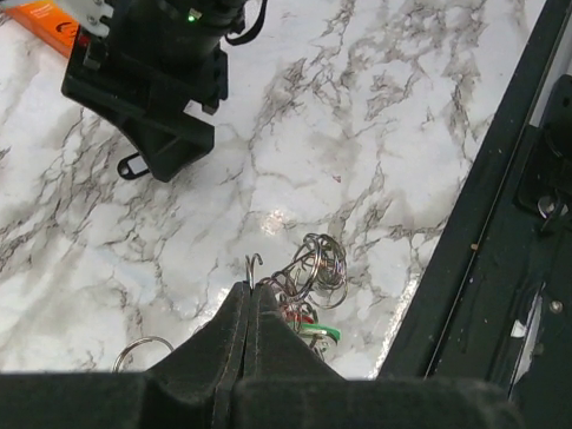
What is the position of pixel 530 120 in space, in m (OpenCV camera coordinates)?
(0.264, -0.101, 0.509)

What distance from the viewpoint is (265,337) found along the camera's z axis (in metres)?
0.10

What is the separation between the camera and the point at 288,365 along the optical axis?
0.08m

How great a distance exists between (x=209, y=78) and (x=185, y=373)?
0.858 feet

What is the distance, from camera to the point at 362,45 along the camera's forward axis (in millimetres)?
529

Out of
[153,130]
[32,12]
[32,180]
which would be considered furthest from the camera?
[32,12]

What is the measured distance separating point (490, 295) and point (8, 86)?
0.49 metres

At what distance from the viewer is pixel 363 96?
0.49 metres

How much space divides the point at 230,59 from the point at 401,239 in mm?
259

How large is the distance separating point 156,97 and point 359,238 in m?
0.21

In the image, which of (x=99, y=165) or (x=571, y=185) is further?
(x=571, y=185)

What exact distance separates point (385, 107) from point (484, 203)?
0.14 m

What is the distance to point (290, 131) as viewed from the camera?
0.46m

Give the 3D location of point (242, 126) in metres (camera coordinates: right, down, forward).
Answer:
(-0.043, -0.085, 0.455)

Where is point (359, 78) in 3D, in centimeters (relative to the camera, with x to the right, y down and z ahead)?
(7.8, -14.6, 50.4)

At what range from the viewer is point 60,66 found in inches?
18.14

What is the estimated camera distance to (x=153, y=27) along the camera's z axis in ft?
0.89

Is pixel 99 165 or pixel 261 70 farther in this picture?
pixel 261 70

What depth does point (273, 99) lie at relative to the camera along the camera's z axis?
0.47 m

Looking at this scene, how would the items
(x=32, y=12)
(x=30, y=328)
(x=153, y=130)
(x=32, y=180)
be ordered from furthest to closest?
1. (x=32, y=12)
2. (x=32, y=180)
3. (x=30, y=328)
4. (x=153, y=130)

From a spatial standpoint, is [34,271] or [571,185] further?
[571,185]

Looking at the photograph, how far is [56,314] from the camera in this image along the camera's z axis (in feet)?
1.14

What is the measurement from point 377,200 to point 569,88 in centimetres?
27.7
